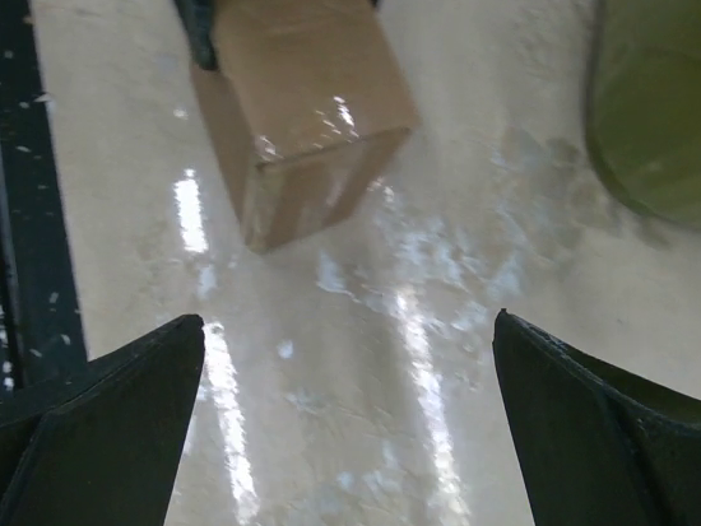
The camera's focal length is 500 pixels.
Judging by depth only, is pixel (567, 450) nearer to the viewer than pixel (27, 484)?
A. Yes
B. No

B.

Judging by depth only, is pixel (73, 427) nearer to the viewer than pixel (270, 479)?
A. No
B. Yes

B.

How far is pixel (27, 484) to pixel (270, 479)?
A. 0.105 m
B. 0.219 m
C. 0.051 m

B.

